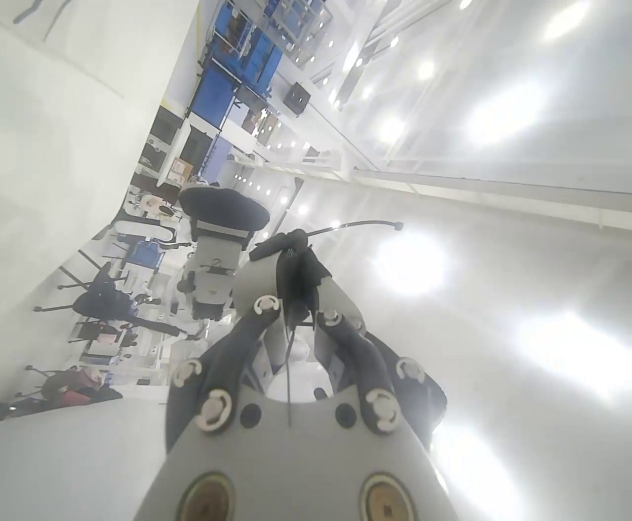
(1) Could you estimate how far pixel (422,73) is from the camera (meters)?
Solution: About 4.41 m.
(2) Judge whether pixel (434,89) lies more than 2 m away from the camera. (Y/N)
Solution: Y.
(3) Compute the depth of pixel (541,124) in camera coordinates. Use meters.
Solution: About 3.15 m.
